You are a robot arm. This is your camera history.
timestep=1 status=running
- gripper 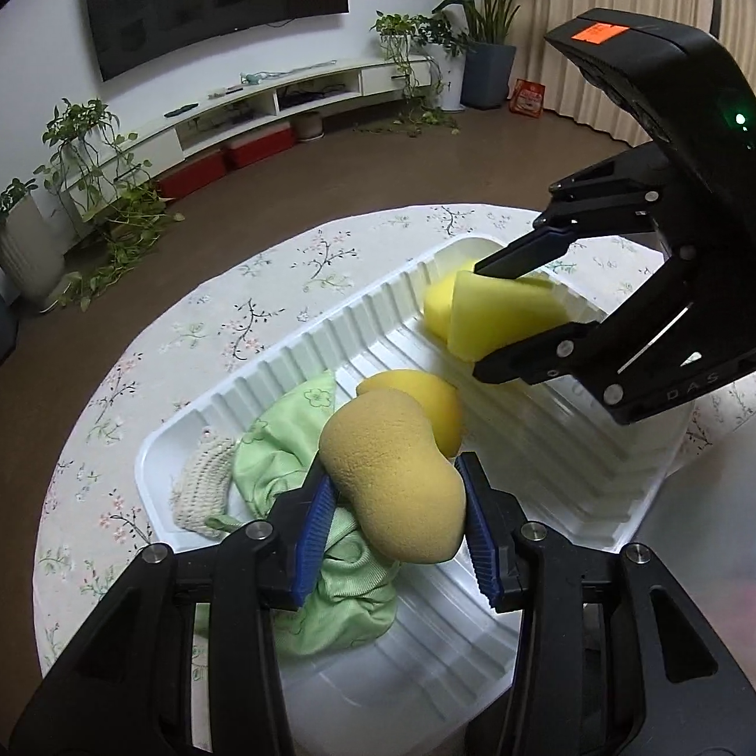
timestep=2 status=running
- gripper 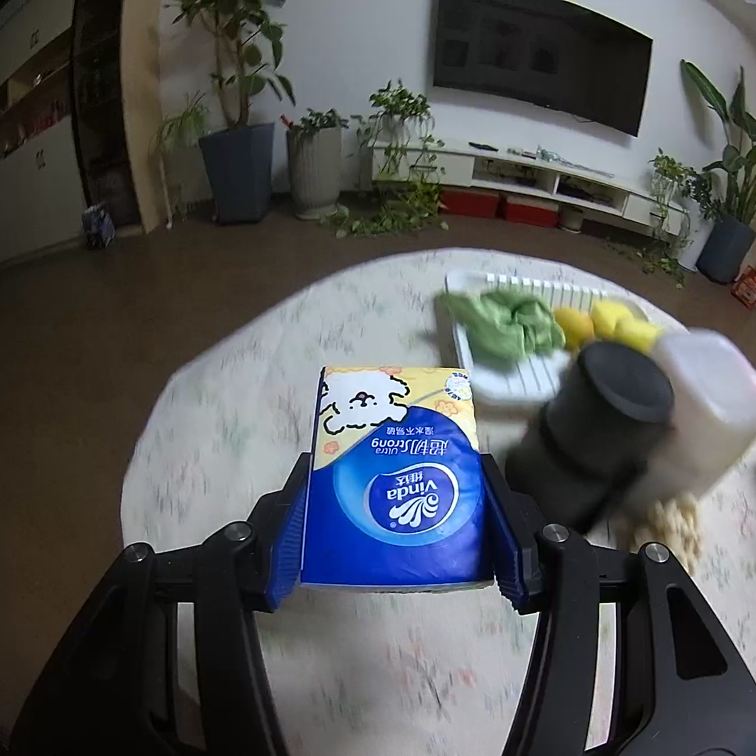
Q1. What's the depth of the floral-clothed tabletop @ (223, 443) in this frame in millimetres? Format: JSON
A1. {"answer_mm": 250}

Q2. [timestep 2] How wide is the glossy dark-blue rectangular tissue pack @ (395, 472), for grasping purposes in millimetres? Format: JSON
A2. {"answer_mm": 50}

